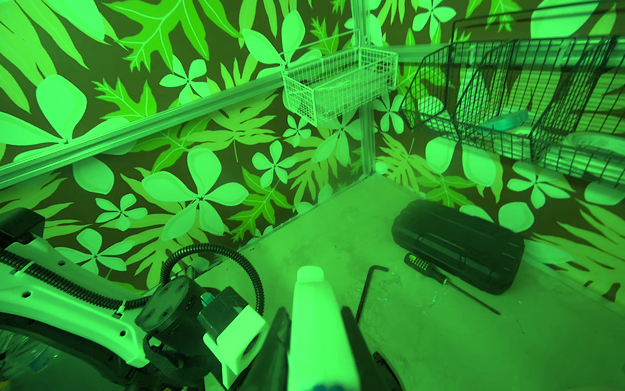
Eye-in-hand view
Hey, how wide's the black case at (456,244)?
Somewhere near 0.140m.
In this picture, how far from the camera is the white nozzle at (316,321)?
About 0.076m from the camera.
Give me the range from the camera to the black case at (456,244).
0.480m, roughly.
